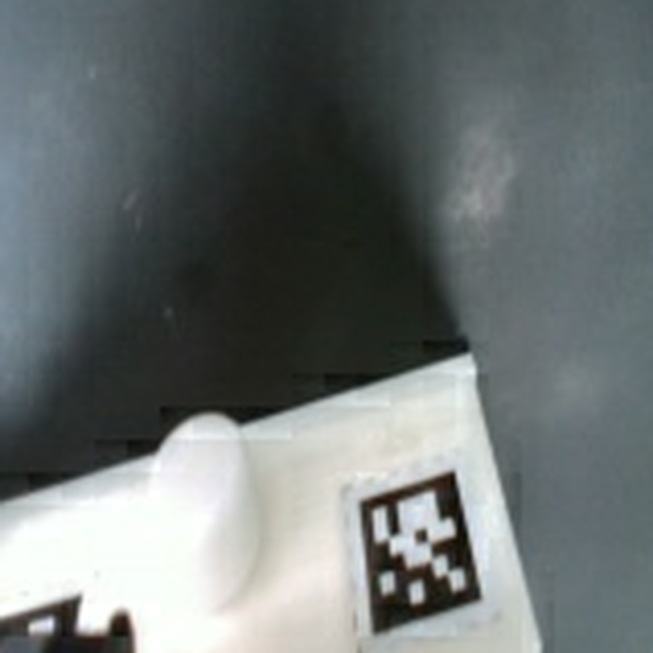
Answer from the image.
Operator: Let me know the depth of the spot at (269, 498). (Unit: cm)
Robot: ~13.8 cm
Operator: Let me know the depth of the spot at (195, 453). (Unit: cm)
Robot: ~12.3 cm
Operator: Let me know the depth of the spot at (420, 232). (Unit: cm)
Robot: ~13.7 cm
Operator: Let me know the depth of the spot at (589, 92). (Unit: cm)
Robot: ~13.0 cm
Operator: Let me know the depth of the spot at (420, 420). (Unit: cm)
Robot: ~14.1 cm
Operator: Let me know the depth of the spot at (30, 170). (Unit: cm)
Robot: ~12.7 cm
